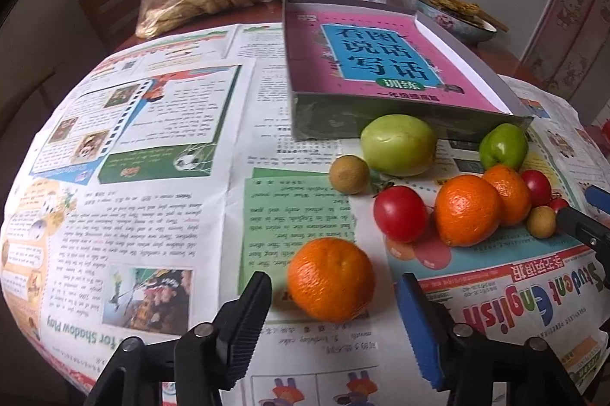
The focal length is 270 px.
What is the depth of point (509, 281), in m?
0.145
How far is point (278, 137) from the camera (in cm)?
18.7
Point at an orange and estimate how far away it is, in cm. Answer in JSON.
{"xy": [331, 280], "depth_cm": 10.5}
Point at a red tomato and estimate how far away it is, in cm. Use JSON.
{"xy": [400, 214], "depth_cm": 13.6}
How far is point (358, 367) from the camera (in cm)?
11.1
